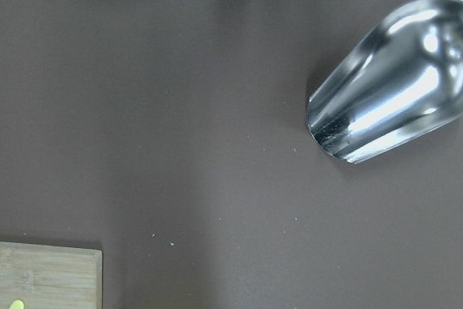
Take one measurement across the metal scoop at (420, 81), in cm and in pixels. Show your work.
Actual span ≈ 9.8 cm
Opposite edges: (372, 30), (456, 119)
Apparent span = √((456 − 372)² + (119 − 30)²) = 122 px
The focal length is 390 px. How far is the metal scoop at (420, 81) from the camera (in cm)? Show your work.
Distance = focal length × actual span / apparent span = 390 × 9.8 / 122 = 31.3 cm
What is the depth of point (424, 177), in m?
0.348
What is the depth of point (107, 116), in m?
0.351
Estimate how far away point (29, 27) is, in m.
0.343
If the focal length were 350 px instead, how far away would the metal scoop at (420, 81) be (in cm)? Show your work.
Distance = focal length × actual span / apparent span = 350 × 9.8 / 122 = 28.1 cm
